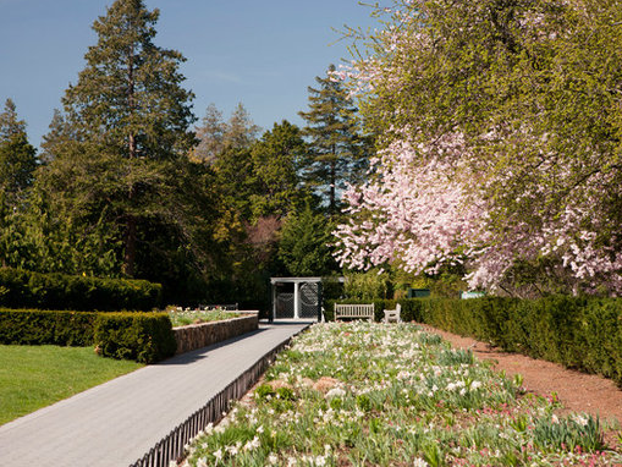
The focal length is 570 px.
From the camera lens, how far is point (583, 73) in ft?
23.2

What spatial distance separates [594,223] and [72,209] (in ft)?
79.6

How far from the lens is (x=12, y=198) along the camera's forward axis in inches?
1622

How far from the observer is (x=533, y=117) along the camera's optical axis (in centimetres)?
789

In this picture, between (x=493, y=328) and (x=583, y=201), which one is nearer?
(x=583, y=201)

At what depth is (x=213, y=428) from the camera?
536 cm

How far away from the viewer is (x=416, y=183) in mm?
11014

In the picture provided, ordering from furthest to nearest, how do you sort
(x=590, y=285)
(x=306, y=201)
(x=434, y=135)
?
(x=306, y=201) → (x=590, y=285) → (x=434, y=135)

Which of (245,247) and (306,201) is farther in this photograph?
(306,201)

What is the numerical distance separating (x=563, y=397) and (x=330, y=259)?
36.8 m

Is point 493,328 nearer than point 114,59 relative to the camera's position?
Yes

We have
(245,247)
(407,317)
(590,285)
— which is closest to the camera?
(590,285)

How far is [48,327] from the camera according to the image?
13425 mm

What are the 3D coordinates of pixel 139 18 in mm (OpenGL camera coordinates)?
(-9344, 11711, -30896)

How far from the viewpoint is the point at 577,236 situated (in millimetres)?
8933

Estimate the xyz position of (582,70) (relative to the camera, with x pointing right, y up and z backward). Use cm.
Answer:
(346, 209, -745)

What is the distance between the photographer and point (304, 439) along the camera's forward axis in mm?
5031

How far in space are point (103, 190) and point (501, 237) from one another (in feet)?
72.4

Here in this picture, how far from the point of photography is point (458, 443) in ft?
15.9

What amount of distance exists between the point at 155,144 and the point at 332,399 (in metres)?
25.2

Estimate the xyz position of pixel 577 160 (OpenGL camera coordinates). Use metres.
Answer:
(3.50, 0.96, -7.67)

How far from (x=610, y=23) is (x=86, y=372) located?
998 cm

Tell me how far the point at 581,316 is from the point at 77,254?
62.9 ft
